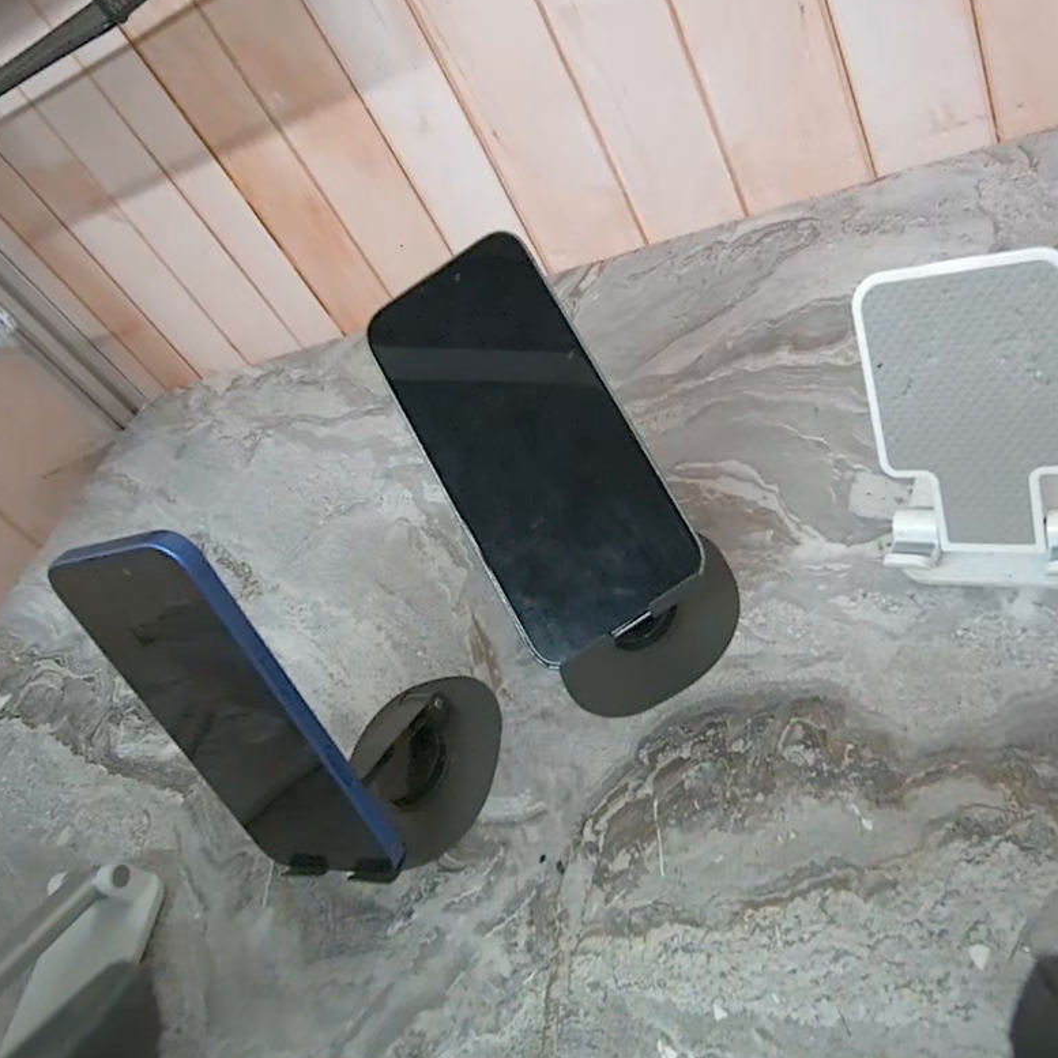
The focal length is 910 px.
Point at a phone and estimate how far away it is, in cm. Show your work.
Position in the image: (523, 428)
Edge pixels: (431, 273), (632, 625)
Size in the image = √((632 - 431)² + (625 - 273)²) = 405 px
Physical size ≈ 14.5 cm
Distance from the camera = focal length × physical size / size in the image = 910 × 14.5 / 405 = 32.6 cm
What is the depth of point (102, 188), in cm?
71.0
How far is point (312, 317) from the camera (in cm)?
73.7
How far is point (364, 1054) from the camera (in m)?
0.322
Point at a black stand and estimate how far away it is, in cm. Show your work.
Position in the image: (659, 655)
Edge pixels: (589, 711), (733, 575)
Size in the image = √((733 - 589)² + (711 - 575)²) = 198 px
Physical size ≈ 7.8 cm
Distance from the camera = focal length × physical size / size in the image = 910 × 7.8 / 198 = 35.8 cm
